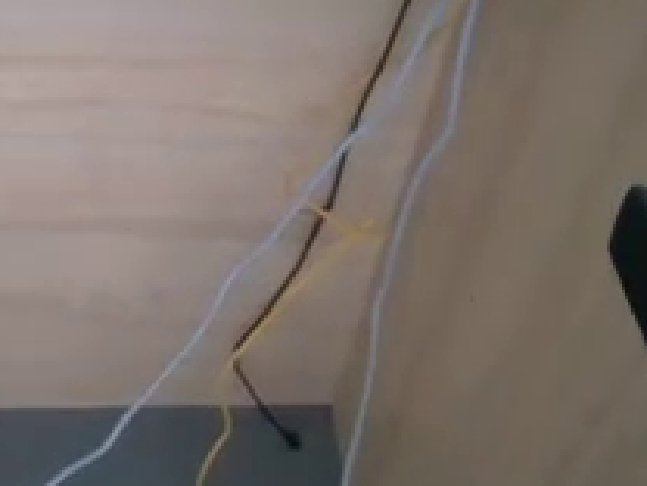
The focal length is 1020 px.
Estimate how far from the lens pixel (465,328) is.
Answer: Close to 87.3 cm.
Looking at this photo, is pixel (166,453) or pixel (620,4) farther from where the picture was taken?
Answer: It would be pixel (166,453).
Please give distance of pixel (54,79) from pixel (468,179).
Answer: ~35.8 cm
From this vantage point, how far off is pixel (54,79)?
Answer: Pixel (54,79) sits about 85.5 cm away.
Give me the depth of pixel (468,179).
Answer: 86.6 cm from the camera.
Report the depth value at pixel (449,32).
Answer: 87.7 cm from the camera.
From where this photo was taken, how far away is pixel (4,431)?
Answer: Roughly 113.6 cm from the viewpoint.
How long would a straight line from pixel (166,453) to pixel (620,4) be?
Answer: The distance is about 73.2 cm.
